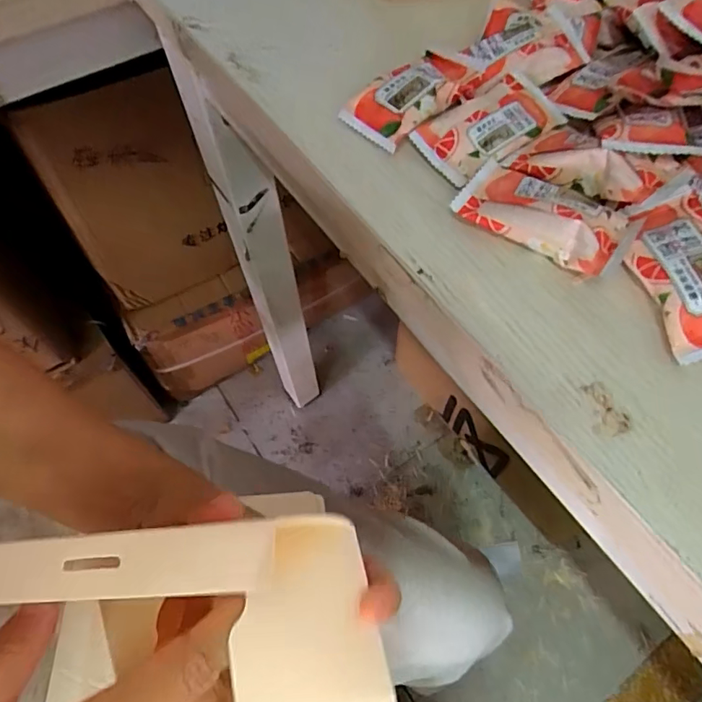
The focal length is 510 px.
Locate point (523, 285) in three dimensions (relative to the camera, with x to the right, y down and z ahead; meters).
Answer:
(0.074, -0.028, 0.216)

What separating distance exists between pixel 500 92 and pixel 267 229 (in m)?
0.322

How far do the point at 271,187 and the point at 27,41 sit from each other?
214mm

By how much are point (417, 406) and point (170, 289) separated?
486 millimetres

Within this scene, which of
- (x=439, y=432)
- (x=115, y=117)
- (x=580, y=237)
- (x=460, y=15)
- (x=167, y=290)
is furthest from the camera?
(x=439, y=432)

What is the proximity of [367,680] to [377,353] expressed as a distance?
0.822 meters

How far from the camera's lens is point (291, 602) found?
192mm

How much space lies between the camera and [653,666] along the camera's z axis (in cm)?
76.8

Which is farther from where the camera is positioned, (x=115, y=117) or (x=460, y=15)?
(x=115, y=117)

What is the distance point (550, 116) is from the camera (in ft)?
0.843

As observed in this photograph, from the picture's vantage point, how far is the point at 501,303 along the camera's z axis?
8.36 inches

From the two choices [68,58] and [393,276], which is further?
[68,58]

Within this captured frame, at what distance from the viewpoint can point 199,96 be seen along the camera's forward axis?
0.388m

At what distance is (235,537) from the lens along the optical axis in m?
0.148

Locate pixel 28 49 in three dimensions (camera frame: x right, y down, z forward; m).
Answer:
(-0.229, -0.214, 0.359)

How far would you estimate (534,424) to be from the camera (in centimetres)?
19.5

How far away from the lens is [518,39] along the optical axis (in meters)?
0.268

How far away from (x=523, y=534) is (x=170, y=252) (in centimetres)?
72.1

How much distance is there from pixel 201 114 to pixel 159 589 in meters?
0.378

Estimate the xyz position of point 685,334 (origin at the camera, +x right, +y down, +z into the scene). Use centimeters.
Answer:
(12.9, -0.6, 19.5)

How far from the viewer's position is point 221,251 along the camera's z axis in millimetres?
746

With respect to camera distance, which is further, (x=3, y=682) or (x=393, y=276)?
(x=393, y=276)

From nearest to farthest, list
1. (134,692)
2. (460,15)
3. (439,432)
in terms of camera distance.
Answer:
(134,692) → (460,15) → (439,432)
